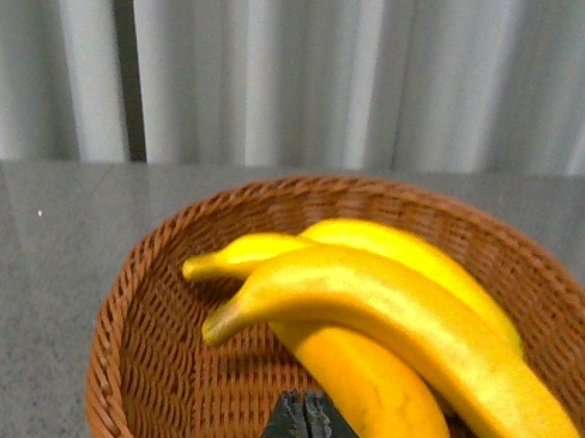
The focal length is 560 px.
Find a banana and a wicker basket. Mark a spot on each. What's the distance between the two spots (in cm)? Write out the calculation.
Banana: at (355, 289), depth ≈ 28.8 cm
Wicker basket: at (176, 409), depth ≈ 29.4 cm
Difference across the image ≈ 11.2 cm
Depth difference = 29.4 − 28.8 = 0.6 cm
Straight-line distance = √(difference across the image² + depth difference²) = √(11.2² + 0.6²) = 11.2 cm
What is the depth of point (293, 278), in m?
0.296
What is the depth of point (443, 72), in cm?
60.2
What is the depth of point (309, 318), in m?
0.305
